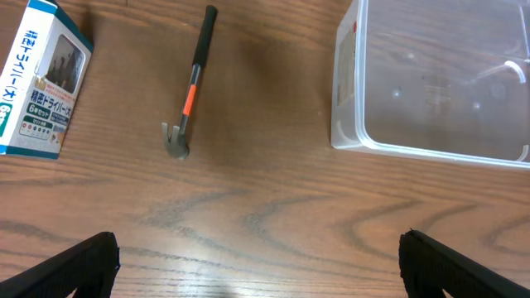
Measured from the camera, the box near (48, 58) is 9.1 inches away.
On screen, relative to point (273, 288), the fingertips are higher.
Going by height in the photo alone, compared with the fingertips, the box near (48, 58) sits higher.
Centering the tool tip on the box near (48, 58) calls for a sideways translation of 7.5 inches left.
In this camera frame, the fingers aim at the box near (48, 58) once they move up.
